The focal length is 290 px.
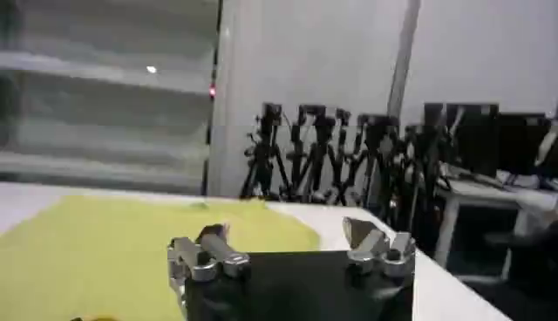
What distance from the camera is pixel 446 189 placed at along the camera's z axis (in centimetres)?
128.8

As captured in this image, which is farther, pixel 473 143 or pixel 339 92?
pixel 339 92

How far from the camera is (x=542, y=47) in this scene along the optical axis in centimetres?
200.3

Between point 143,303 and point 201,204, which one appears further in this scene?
point 201,204

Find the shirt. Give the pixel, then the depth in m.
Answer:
[112,245], 0.438 m

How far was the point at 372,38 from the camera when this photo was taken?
1.787 metres

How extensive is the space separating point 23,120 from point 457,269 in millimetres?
2319

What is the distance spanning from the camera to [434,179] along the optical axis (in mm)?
1348

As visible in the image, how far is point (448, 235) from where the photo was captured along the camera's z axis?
1410 mm

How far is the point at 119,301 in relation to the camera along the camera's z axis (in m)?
0.320

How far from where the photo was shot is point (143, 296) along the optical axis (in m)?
0.335

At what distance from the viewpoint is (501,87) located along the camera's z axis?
2004 mm

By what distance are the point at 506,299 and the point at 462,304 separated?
55.1cm

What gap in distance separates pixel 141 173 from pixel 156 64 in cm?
64.0

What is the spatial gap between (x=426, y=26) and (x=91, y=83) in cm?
195.9

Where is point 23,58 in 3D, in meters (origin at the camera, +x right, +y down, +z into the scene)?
(-0.920, -0.379, 1.014)

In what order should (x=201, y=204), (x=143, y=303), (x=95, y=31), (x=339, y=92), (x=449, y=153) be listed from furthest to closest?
(x=339, y=92), (x=449, y=153), (x=95, y=31), (x=201, y=204), (x=143, y=303)

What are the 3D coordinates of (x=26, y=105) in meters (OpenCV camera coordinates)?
(-1.205, -0.282, 1.344)
